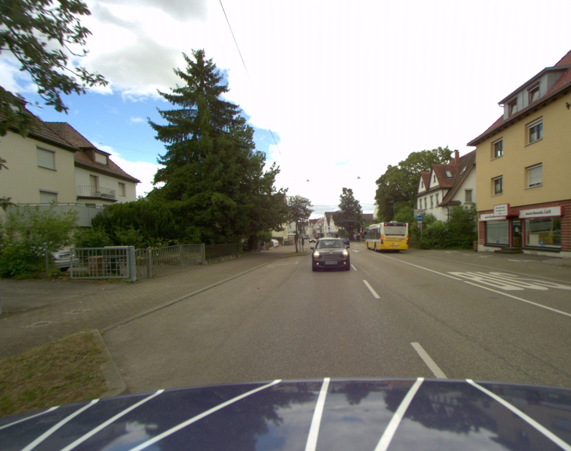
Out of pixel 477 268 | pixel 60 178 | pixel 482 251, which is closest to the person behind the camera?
pixel 477 268

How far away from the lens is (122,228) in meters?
18.4

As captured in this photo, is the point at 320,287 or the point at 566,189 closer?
the point at 320,287

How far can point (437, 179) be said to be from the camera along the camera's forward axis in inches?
1183

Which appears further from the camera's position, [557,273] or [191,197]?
[191,197]

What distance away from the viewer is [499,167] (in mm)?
18730

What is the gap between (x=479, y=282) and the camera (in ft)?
27.8

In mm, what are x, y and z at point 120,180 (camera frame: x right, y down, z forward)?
(-17318, -4749, 33412)

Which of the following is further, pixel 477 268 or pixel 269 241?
pixel 269 241

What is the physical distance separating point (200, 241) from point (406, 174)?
35649 millimetres

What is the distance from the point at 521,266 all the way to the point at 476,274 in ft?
11.3

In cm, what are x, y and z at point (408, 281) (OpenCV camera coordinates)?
(440, 198, 919)

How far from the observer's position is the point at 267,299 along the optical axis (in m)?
7.84

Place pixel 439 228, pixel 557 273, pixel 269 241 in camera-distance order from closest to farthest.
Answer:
pixel 557 273, pixel 439 228, pixel 269 241

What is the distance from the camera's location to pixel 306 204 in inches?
1060

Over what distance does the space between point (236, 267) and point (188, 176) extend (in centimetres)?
814

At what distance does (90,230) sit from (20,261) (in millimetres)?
7901

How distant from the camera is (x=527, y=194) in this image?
51.7ft

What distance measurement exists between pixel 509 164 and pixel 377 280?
16170mm

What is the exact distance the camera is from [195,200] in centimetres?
2038

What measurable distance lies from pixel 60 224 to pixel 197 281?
515cm

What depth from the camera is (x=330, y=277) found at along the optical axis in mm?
10539

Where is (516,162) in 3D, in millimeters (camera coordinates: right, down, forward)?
(15724, -4319, 16854)
